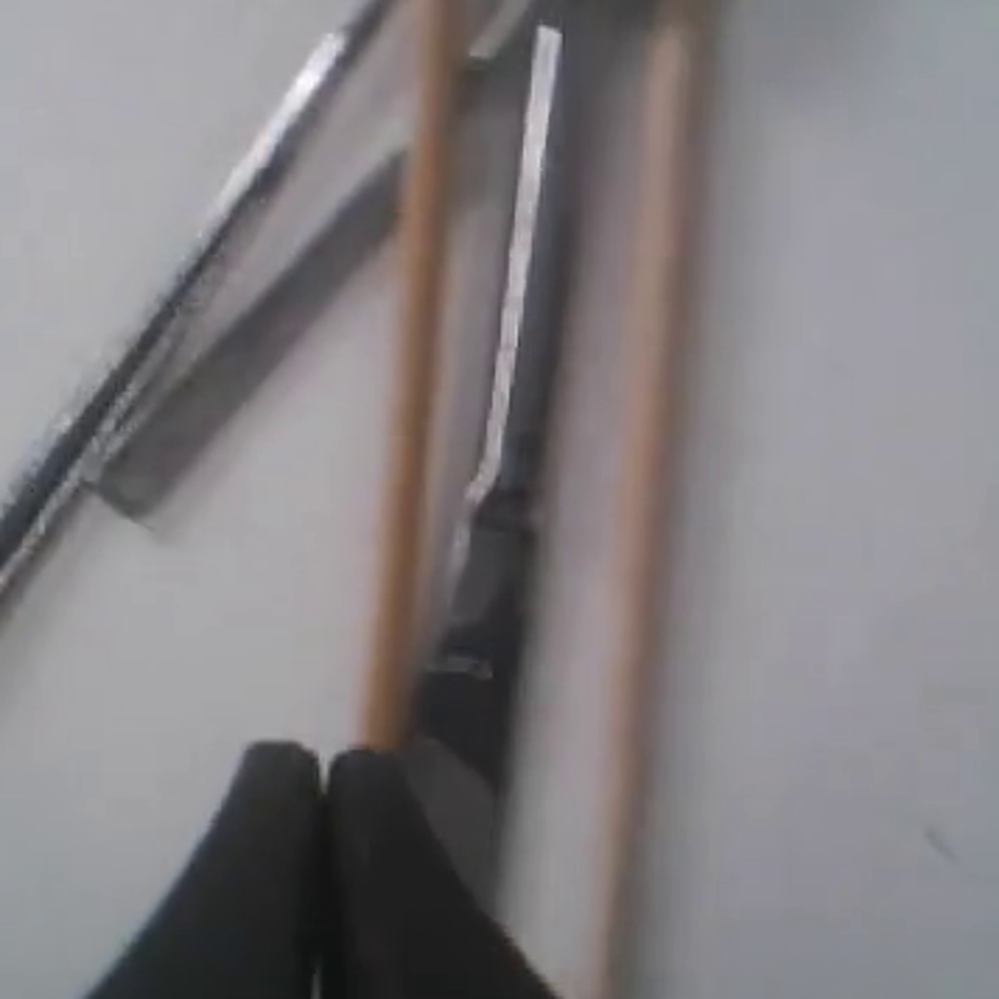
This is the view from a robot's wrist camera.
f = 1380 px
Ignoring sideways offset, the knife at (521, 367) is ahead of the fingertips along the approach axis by 12cm.
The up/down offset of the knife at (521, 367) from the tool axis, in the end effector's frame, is 2cm up.
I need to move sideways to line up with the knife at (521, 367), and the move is 3cm to the right.
